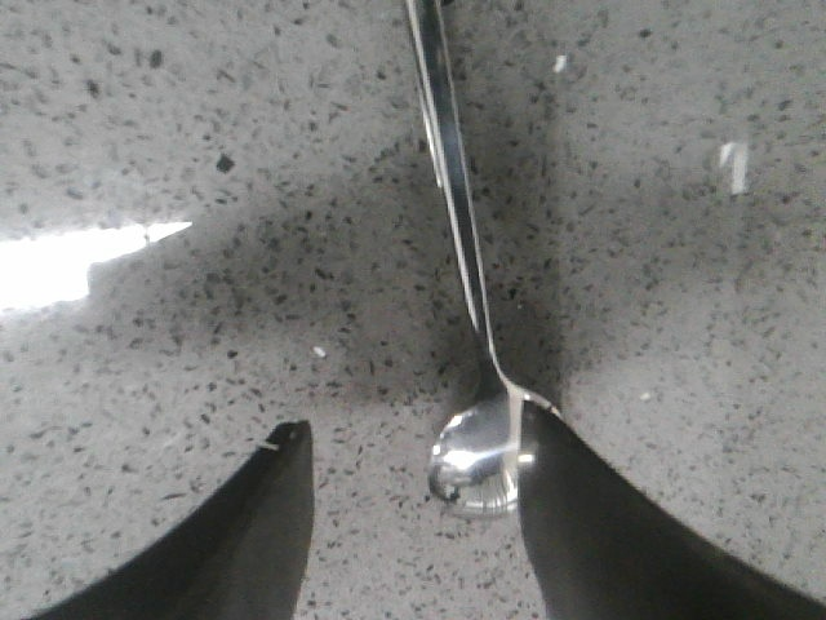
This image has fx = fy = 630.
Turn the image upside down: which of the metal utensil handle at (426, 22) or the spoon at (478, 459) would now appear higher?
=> the spoon
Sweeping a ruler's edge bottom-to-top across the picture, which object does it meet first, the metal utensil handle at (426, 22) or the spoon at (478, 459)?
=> the spoon
